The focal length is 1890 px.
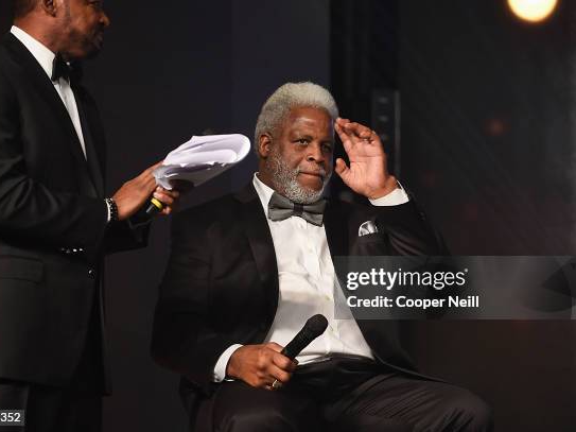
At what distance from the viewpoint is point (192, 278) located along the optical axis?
5.24 meters

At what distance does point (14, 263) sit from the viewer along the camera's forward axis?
13.6ft

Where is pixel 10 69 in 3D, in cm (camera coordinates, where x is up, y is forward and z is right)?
(33, 431, -63)

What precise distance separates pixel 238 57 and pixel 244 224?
1.31 m

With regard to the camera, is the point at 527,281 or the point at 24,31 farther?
the point at 527,281

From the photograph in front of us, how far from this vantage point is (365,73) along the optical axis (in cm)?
701

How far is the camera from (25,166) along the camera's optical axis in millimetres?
4254

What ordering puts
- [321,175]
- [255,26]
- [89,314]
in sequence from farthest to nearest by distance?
[255,26] > [321,175] > [89,314]

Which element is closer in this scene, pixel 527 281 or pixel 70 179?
pixel 70 179

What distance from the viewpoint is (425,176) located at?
277 inches

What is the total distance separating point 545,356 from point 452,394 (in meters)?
2.17

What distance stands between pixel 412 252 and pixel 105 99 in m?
1.32

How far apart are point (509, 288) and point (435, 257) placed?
0.79 metres

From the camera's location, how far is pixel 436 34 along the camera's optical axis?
23.2 ft

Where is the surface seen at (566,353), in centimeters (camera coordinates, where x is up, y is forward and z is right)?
(-51, 695, 102)

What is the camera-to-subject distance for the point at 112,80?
6.34m

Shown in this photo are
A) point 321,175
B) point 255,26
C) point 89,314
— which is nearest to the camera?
point 89,314

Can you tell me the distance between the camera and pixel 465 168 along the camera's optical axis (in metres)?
6.98

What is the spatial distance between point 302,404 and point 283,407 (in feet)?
0.68

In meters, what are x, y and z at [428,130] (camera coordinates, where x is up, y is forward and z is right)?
(0.32, 7.00, 0.52)

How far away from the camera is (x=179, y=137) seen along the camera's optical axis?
647cm

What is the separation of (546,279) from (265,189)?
1338mm
